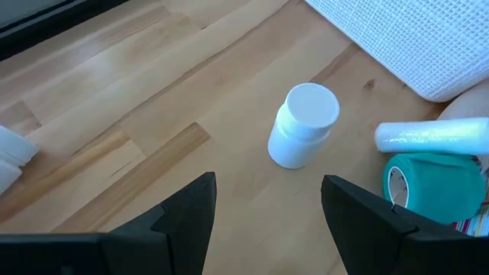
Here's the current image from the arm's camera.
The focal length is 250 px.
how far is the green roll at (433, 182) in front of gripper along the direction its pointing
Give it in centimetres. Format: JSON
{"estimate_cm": 5.4}
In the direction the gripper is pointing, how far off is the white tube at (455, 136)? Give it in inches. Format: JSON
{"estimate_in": 2.8}
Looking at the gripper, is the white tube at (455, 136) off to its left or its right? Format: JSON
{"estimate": "right"}
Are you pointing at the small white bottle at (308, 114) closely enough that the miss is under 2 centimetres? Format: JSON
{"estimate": false}
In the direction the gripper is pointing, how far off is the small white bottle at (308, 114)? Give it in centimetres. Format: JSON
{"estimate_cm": 5.6}
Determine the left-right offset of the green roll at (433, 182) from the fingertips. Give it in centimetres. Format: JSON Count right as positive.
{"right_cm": 12.0}
